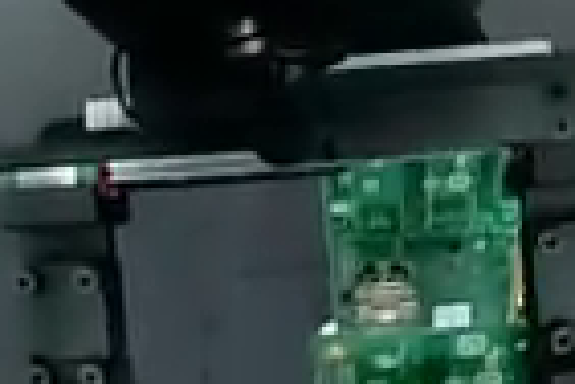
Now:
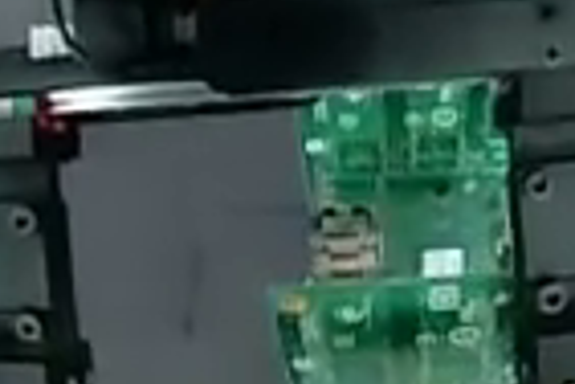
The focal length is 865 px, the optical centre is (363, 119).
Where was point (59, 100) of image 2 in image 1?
[117, 169]
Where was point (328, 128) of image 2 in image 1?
[351, 192]
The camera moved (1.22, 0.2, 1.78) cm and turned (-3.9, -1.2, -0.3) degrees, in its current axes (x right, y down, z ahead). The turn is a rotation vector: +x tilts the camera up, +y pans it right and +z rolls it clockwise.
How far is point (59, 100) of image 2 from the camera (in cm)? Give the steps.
Same point in image 1: (117, 169)
Lens distortion: too large to triangulate
Estimated depth ≈ 16.3 cm
